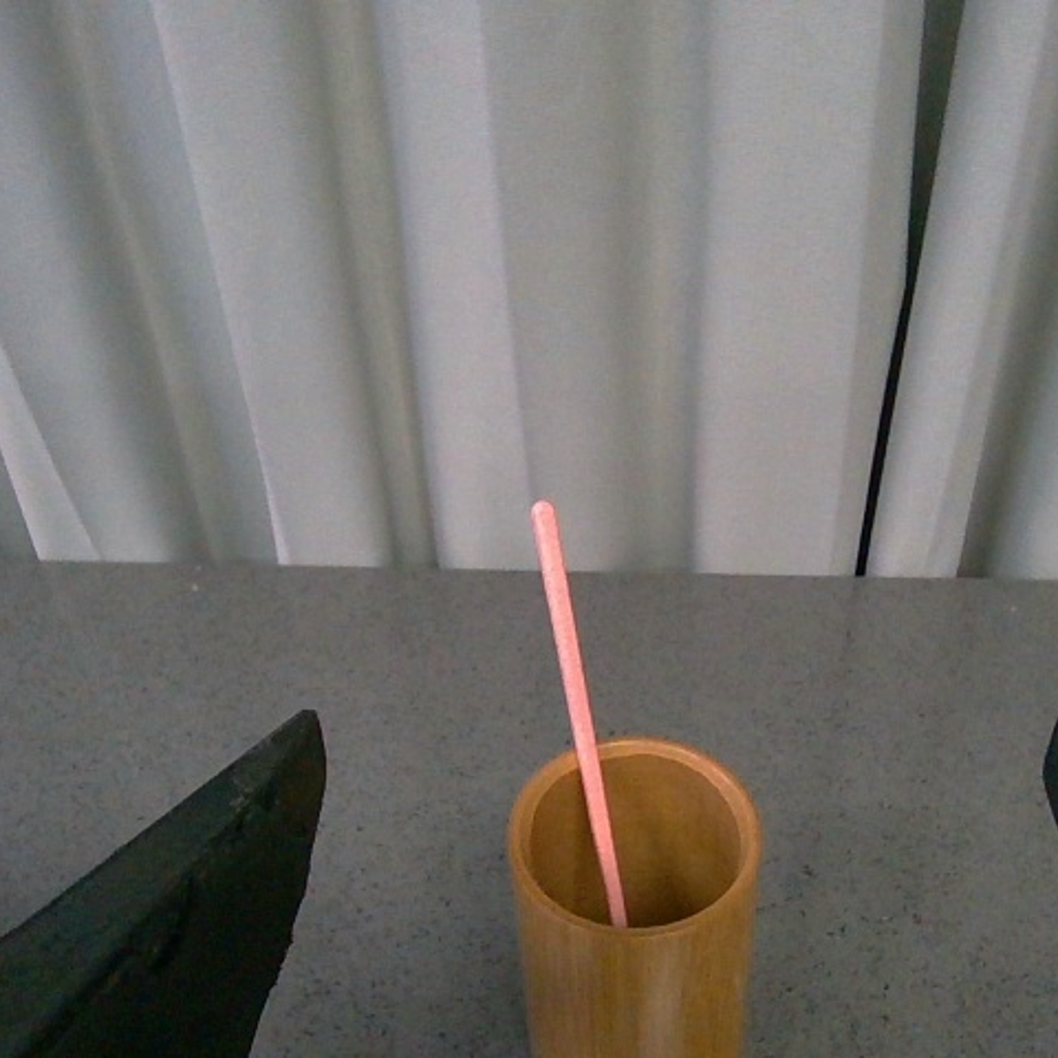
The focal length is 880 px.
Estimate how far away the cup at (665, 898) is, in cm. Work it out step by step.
Actual size ≈ 7.2 cm
Edges: (516, 898), (754, 898)
Size in pixels = 754 − 516 = 238 px
Depth = focal length × actual size / size in pixels = 880 × 7.2 / 238 = 26.6 cm
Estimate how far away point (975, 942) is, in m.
0.389
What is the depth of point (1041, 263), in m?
0.568
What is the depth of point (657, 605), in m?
0.622
